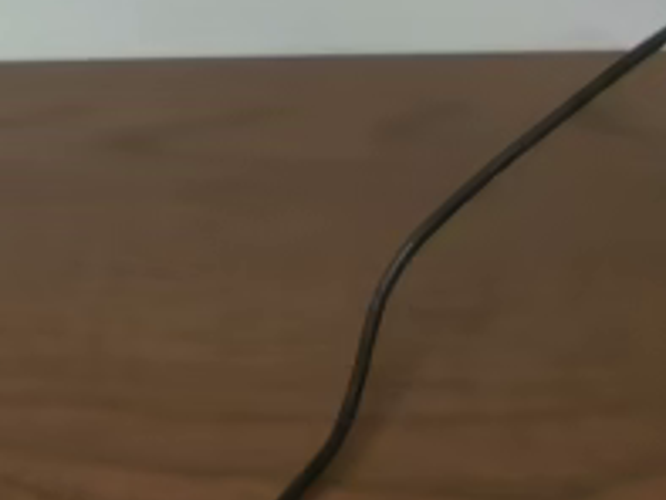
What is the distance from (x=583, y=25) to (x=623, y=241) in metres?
0.19

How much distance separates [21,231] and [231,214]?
0.09 meters

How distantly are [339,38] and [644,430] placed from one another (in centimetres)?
31.4

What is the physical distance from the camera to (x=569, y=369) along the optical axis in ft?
1.26

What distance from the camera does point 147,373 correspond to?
380 millimetres

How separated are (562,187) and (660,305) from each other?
90 mm

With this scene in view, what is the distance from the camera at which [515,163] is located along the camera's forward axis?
50.7 cm

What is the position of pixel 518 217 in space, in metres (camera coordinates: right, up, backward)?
(0.075, 0.014, -0.467)

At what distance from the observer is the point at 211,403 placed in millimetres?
368

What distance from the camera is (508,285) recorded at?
16.80 inches

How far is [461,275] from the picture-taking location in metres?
0.43

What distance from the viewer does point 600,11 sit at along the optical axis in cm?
59.3

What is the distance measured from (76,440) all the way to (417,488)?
10.9 centimetres

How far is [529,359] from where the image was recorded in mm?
389

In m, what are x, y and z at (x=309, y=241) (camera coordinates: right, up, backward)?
(-0.011, 0.004, -0.452)

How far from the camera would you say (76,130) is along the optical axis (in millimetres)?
539

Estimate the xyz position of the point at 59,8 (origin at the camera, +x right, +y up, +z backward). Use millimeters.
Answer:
(-155, 137, -602)

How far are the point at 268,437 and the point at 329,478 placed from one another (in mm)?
26

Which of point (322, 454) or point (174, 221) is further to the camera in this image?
point (174, 221)
